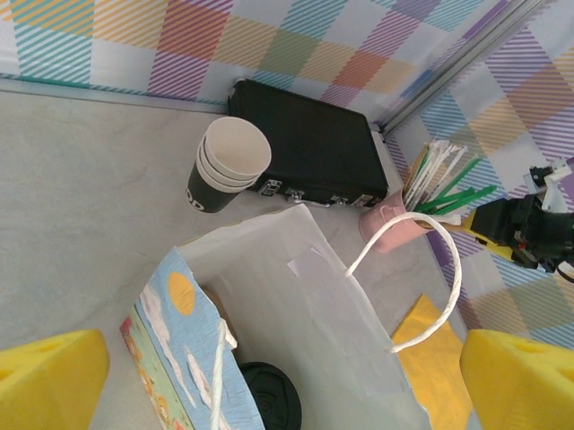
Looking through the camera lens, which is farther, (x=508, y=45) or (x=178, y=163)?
(x=508, y=45)

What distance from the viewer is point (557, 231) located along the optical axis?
404mm

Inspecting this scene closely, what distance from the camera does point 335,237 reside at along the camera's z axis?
65.2cm

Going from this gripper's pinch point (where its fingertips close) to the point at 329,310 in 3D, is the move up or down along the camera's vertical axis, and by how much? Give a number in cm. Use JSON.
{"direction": "down", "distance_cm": 4.5}

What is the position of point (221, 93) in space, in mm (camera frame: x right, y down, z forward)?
(-114, -230, 659)

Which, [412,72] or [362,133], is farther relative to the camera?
[412,72]

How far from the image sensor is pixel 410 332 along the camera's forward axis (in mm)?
632

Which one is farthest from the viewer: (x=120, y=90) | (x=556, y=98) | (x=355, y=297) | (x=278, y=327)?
(x=556, y=98)

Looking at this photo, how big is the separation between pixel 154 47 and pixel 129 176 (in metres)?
0.20

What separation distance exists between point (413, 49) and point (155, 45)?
1.631 feet

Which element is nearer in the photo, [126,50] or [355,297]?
[355,297]

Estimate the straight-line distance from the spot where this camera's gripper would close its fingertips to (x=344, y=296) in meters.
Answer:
0.20

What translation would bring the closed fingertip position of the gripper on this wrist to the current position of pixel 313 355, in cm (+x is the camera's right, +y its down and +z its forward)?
(2.9, 9.7, 24.0)

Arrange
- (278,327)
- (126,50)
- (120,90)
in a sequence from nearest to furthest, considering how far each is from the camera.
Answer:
1. (278,327)
2. (126,50)
3. (120,90)

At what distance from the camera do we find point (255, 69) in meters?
0.63

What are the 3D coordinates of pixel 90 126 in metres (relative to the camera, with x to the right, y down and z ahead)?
(-0.281, -0.131, 0.512)

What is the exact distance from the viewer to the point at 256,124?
58.7cm

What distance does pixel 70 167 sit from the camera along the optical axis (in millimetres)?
473

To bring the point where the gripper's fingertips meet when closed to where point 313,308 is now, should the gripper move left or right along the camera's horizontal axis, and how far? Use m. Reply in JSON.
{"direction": "right", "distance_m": 0.027}

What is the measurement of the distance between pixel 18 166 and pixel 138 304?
0.28 m

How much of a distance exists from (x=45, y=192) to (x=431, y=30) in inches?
27.95

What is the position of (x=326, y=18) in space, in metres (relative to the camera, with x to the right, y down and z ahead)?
(0.074, -0.325, 0.574)

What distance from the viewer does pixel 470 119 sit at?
76.3 cm

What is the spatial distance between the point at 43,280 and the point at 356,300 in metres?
0.36

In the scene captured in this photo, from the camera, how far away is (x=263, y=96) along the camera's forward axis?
627 millimetres

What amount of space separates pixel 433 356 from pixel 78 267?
595 millimetres

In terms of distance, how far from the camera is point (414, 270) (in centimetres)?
71.8
